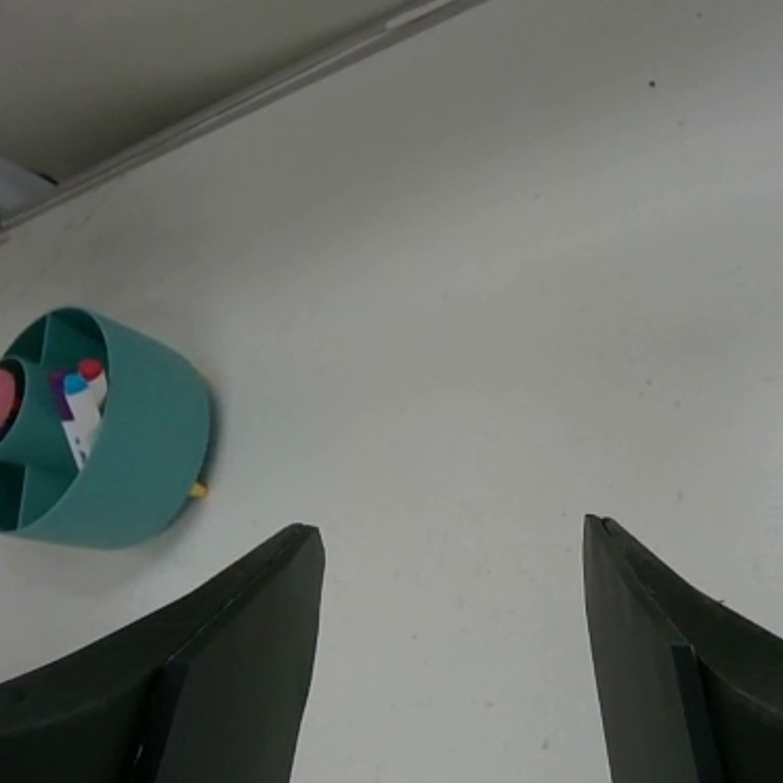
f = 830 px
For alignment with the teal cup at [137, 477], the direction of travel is left.
